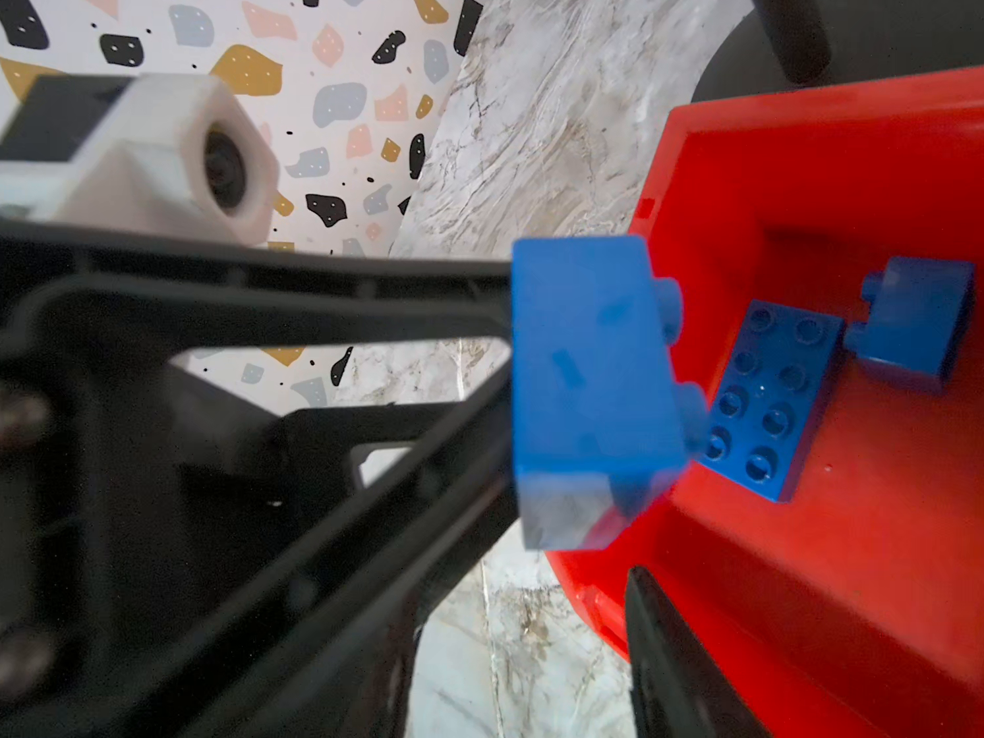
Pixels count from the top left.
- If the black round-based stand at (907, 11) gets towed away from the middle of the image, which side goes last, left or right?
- Left
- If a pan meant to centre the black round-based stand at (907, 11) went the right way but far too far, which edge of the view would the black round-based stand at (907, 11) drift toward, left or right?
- Left
